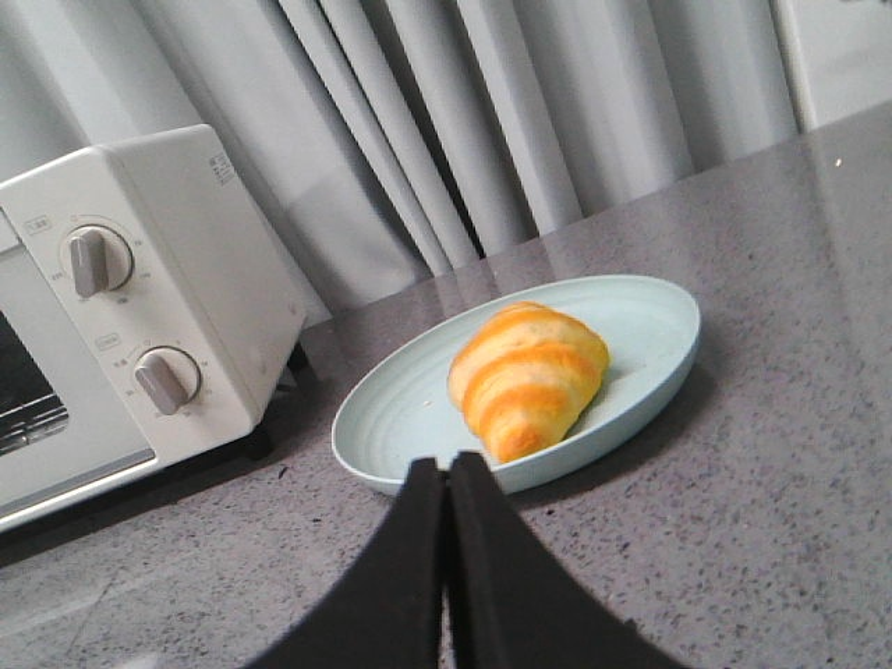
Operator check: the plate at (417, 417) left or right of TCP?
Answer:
left
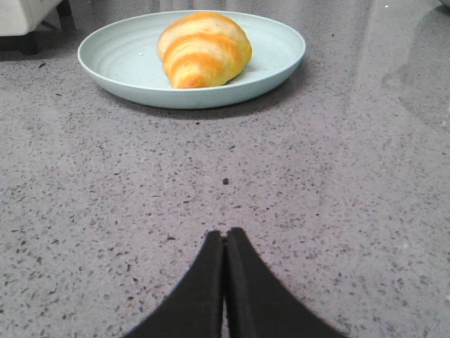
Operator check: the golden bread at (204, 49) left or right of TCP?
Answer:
left
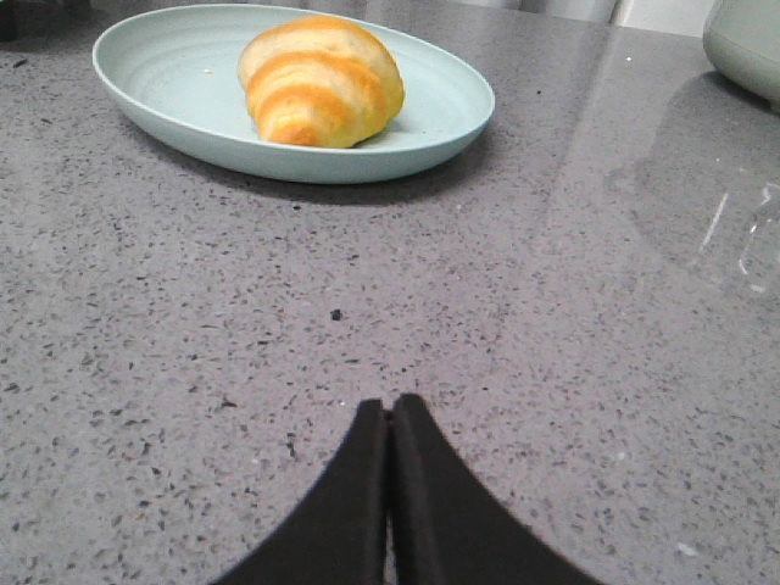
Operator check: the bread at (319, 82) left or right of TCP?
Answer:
left
